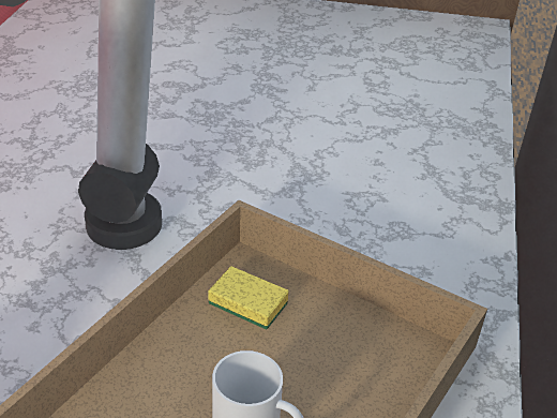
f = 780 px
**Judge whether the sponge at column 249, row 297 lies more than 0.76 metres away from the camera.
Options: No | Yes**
Yes

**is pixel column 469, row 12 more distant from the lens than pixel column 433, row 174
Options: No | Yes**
Yes

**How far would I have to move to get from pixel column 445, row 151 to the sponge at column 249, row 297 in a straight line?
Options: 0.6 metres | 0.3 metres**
0.6 metres

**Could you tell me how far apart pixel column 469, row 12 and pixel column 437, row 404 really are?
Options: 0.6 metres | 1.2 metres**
1.2 metres

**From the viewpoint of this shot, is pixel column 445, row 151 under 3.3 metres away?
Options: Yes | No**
Yes

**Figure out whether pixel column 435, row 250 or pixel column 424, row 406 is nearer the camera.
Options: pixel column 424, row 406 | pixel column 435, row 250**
pixel column 424, row 406

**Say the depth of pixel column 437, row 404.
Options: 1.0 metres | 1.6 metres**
1.0 metres

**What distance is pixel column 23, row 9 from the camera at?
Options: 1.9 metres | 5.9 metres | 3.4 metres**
1.9 metres

